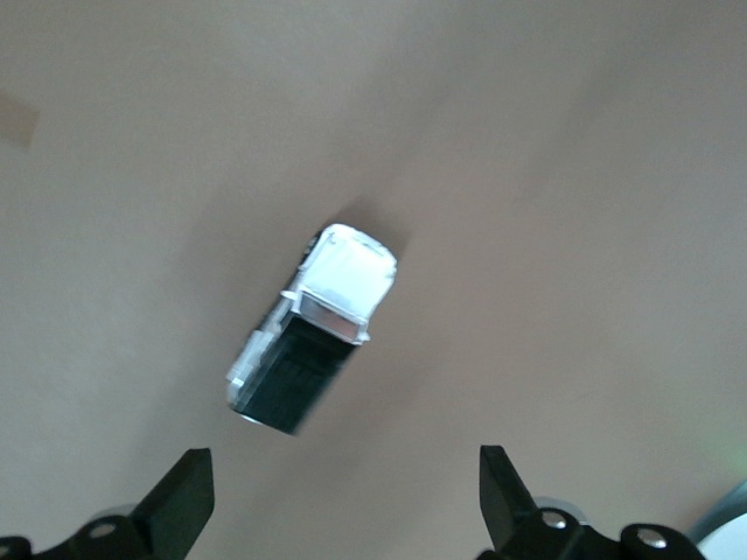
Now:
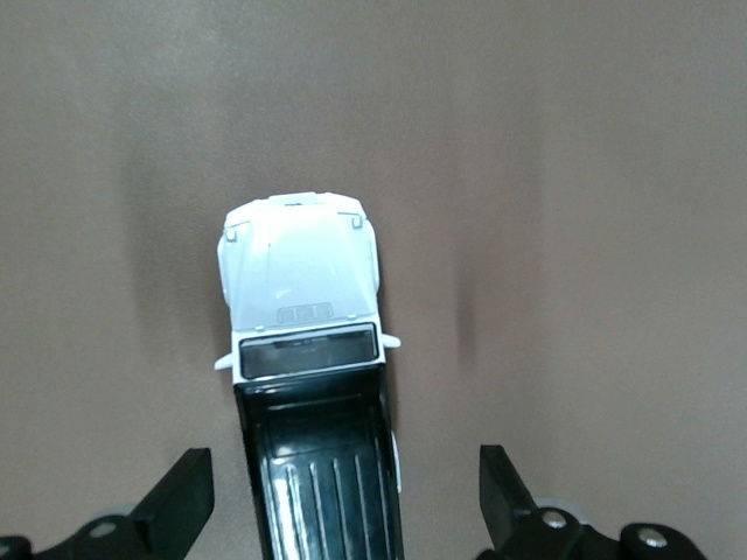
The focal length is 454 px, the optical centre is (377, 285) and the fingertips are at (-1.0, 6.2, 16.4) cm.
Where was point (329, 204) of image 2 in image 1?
[382, 257]
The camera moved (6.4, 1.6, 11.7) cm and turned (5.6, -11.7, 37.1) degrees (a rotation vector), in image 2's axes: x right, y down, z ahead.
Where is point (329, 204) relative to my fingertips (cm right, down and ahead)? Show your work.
Same point in image 1: (382, 257)
Lens distortion: small
With the camera's turn undone = (382, 257) rotated by (-5.6, 11.7, -37.1) degrees = (465, 272)
Disparity in x = 465 - 329 = 136 px
Pixels from centre = 465 - 377 = 88 px
Depth = (focal length * move right - pixels from centre * move ahead) / disparity = (454 * 6.4 - 88 * 11.7) / 136 = (2905.6 - 1029.6) / 136 = 1876 / 136 = 13.8 cm
Right of the camera = (x - centre x) * depth / focal length = (329 - 377) * 13.8 / 454 = -1.5 cm
Down from the camera = (y - centre y) * depth / focal length = (204 - 285) * 13.8 / 454 = -2.5 cm
Offset = (right, down, depth) - fingertips = (-1.5, -2.5, 13.8) - (-1.0, 6.2, 16.4) = (-0.5, -8.7, -2.6) cm
Between the fingers? no
